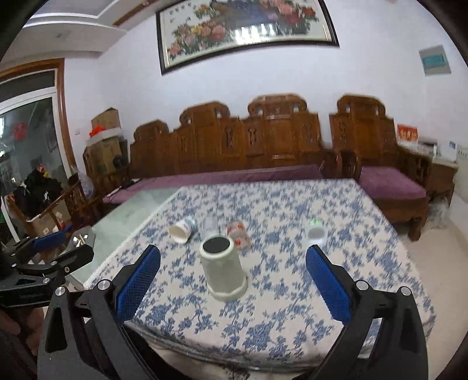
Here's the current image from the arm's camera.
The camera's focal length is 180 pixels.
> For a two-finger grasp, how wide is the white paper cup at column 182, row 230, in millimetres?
66
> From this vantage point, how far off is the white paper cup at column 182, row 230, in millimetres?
550
